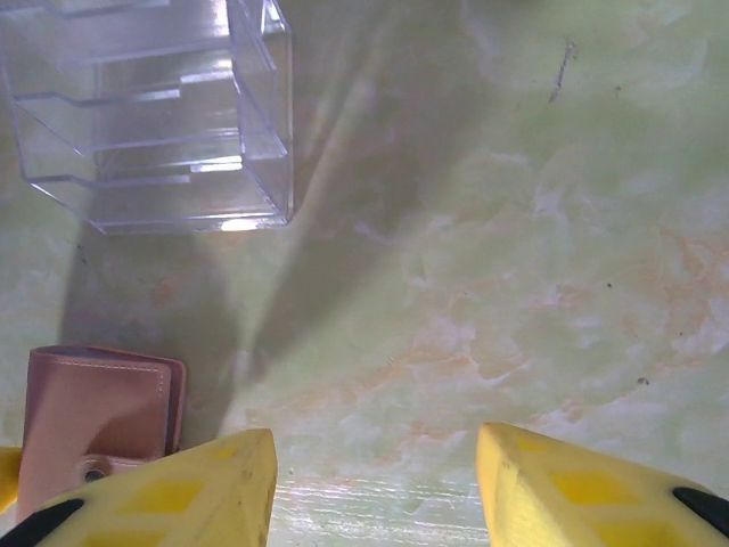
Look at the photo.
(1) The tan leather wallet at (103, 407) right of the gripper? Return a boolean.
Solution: False
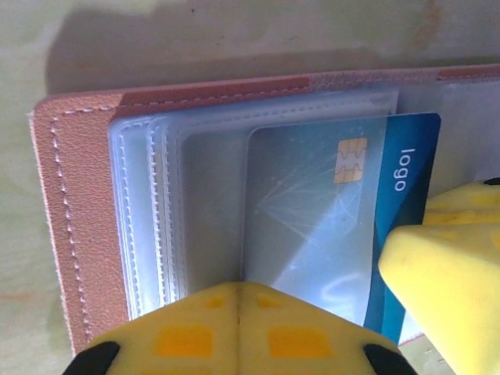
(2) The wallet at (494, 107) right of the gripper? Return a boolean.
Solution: True
